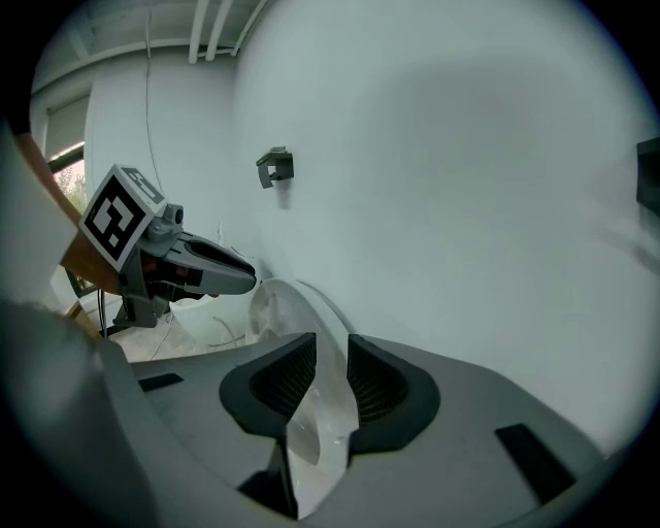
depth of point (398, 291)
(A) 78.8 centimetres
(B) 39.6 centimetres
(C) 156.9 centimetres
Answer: B
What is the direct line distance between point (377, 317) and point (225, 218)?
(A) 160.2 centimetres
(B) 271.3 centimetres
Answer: A
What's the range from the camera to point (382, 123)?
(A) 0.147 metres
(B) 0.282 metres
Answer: B
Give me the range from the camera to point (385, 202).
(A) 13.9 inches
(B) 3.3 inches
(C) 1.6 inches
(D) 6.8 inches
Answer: A
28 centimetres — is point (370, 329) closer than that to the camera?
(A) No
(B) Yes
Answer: A
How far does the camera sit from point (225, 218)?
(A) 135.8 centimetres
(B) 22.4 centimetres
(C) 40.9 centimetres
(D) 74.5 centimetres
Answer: A
